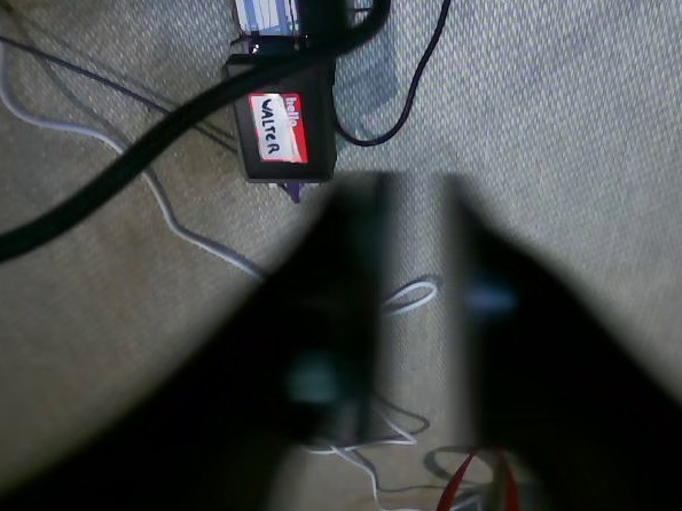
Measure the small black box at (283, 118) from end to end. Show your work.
True size ≈ 10.0 cm
Edge pixels: (282, 81), (287, 181)
Size in pixels = sqrt((287 - 282)^2 + (181 - 81)^2) = 100 px
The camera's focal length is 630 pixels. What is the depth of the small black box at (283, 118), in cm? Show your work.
Distance from the camera = focal length * true size / size in pixels = 630 * 10.0 / 100 = 63.0 cm
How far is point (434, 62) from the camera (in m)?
0.660
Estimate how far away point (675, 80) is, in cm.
67.9
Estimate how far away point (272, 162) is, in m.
0.635
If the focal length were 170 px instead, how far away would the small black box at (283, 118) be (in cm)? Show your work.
Distance from the camera = focal length * true size / size in pixels = 170 * 10.0 / 100 = 17.0 cm
